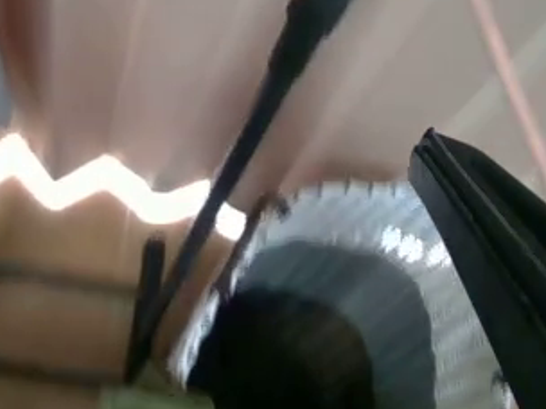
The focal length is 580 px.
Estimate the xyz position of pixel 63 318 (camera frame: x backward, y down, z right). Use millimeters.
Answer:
(-975, 198, -358)

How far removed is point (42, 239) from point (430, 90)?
686 millimetres

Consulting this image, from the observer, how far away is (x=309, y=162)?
3.242 ft

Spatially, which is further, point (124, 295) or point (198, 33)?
point (124, 295)

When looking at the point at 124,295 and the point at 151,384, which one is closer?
the point at 151,384

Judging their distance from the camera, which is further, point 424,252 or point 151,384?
point 424,252

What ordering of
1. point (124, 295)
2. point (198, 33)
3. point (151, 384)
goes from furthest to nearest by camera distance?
point (124, 295) → point (198, 33) → point (151, 384)

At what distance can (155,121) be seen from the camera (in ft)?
2.957

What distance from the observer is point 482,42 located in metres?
0.754

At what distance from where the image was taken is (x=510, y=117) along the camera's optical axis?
34.98 inches

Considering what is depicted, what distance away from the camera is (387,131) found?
0.910 metres

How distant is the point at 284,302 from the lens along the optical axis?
0.998 meters

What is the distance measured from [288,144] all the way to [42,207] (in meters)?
0.472

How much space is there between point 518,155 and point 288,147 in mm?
341

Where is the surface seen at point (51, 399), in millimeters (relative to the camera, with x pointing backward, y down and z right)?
(-917, 318, -357)

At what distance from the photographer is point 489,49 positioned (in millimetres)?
767

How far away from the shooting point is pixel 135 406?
0.511m

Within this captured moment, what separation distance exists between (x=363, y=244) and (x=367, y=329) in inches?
6.82

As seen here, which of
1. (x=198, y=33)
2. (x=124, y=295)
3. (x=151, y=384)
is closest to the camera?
(x=151, y=384)

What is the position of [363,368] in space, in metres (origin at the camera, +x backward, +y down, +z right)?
(-0.983, 0.260, 0.139)

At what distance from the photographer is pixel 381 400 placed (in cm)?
92.4

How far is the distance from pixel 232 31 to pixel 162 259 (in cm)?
49.0

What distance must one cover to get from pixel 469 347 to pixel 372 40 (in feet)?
1.301
